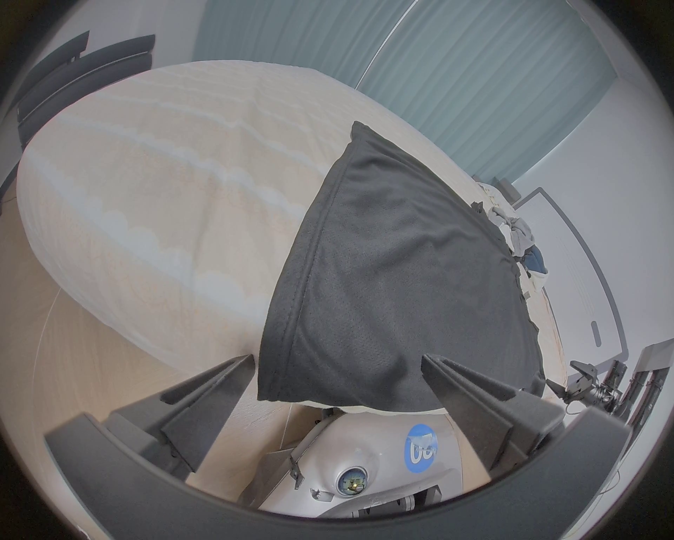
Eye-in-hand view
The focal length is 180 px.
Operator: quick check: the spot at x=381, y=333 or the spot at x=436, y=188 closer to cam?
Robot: the spot at x=381, y=333
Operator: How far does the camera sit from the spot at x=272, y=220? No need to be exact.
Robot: 5in
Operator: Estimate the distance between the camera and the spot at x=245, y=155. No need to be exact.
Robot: 5in
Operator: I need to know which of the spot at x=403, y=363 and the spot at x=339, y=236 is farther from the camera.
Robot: the spot at x=339, y=236
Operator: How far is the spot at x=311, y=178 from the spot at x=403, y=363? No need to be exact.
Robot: 7in
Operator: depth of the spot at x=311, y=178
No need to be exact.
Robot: 6in
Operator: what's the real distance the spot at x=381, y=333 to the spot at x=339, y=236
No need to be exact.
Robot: 3in
